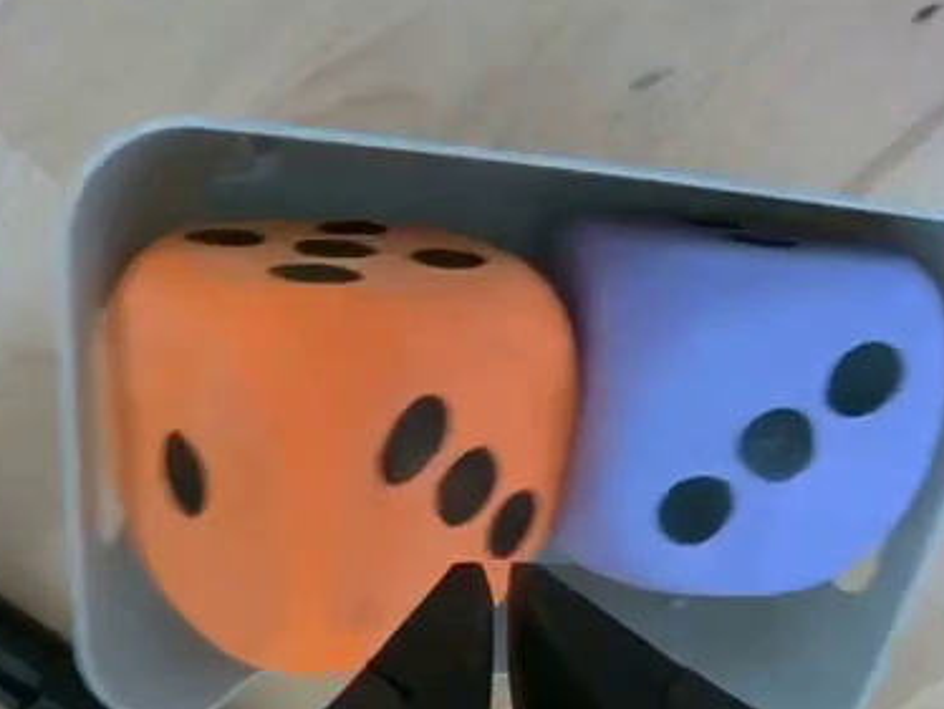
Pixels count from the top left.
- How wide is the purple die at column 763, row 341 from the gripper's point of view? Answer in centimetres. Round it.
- About 8 cm, judging by the image.
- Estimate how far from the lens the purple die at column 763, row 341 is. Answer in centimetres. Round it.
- I'd estimate 16 cm.
